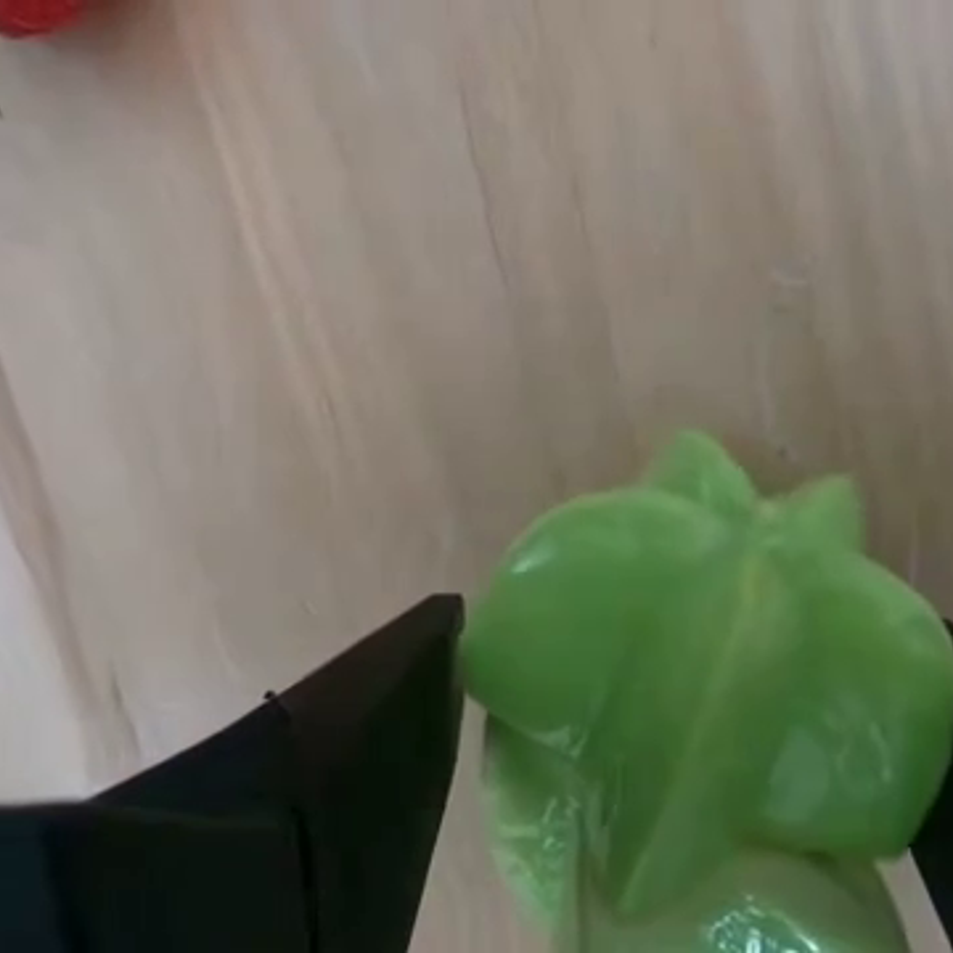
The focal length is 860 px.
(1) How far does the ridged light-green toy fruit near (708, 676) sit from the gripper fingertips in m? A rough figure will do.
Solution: Around 0.03 m.
